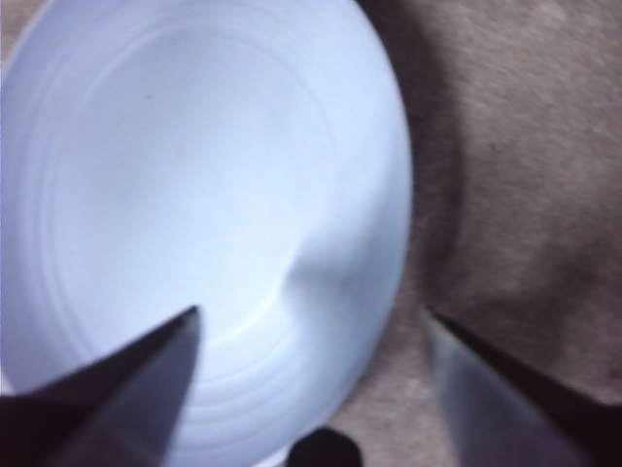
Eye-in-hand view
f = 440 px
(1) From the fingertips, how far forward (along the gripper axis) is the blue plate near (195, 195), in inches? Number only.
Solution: 2
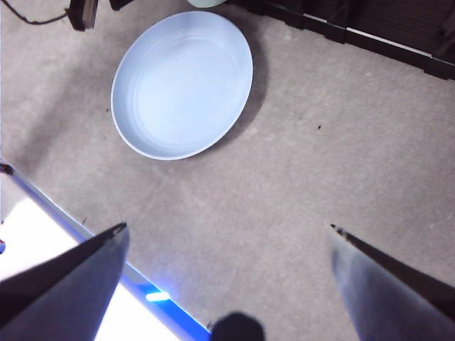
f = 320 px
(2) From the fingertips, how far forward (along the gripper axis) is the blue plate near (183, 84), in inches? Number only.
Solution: 13
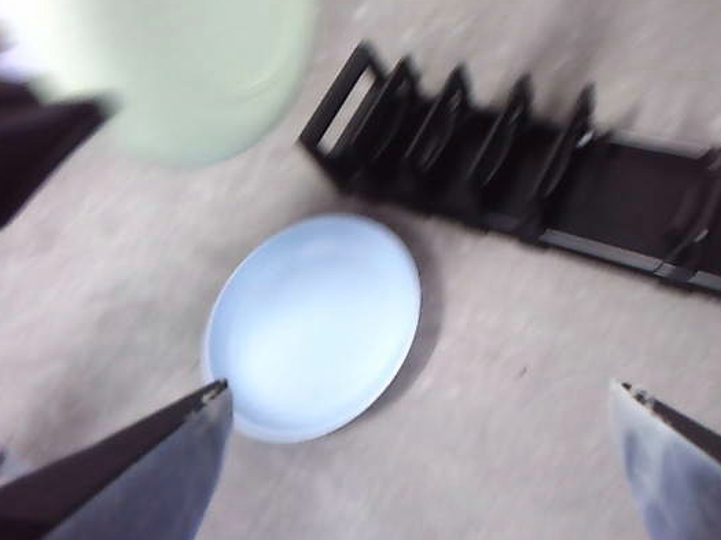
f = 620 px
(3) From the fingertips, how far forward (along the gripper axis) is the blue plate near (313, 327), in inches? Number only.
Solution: 15
